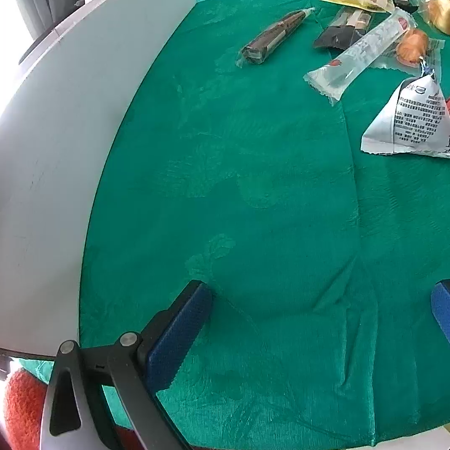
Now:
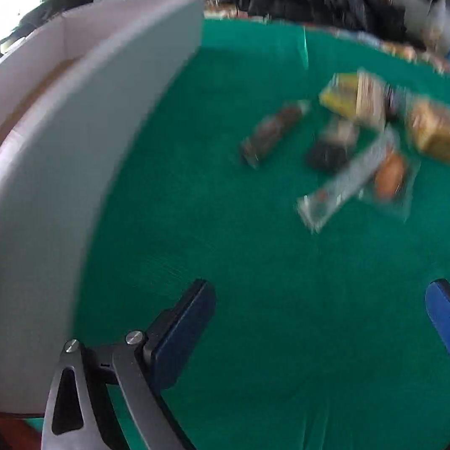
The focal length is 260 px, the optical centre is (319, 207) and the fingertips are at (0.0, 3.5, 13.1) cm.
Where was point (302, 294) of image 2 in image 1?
[326, 163]
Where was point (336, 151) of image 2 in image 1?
[347, 32]
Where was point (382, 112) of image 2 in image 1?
out of view
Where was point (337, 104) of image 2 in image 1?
[341, 0]
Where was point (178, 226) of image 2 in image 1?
[185, 130]
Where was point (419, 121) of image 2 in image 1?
out of view
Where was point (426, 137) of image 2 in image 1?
[444, 13]
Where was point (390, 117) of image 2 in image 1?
[401, 5]
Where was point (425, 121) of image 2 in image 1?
out of view
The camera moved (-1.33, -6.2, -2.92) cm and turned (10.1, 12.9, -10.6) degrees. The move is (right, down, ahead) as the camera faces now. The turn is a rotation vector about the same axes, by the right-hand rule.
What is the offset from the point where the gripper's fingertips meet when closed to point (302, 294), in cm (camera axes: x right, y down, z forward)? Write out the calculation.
Same point in image 1: (326, 163)
Lens distortion: small
With the camera's turn undone = (326, 163) rotated by (-10.1, -12.9, 10.6) degrees = (271, 205)
Parallax in y = 205 - 294 = -89 px
Pixels from centre = 205 - 207 = -2 px
Depth = (focal length * move down - pixels from centre * move ahead) / parallax = (260 * (-6.2) - (-2) * (-2.92)) / (-89) = (-1612 - 5.84) / (-89) = -1617.84 / (-89) = 18.2 cm
Right of the camera ~ -1.2 cm
Down from the camera ~ 6.4 cm
From the fingertips = (right, down, depth) - fingertips = (-1.2, 6.4, 18.2) - (0.0, 3.5, 13.1) = (-1.2, 2.9, 5.1) cm
Between the fingers? no
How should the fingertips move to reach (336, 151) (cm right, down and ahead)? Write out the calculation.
Same point in image 1: (347, 32)
Lens distortion: too large to triangulate
Estimated depth ~ 24.7 cm
Right of the camera = (x - centre x) * depth / focal length = (336 - 319) * 24.7 / 260 = 1.6 cm
Down from the camera = (y - centre y) * depth / focal length = (151 - 207) * 24.7 / 260 = -5.3 cm
From the fingertips = (right, down, depth) - fingertips = (1.6, -5.3, 24.7) - (0.0, 3.5, 13.1) = (1.6, -8.8, 11.6) cm
Between the fingers? no
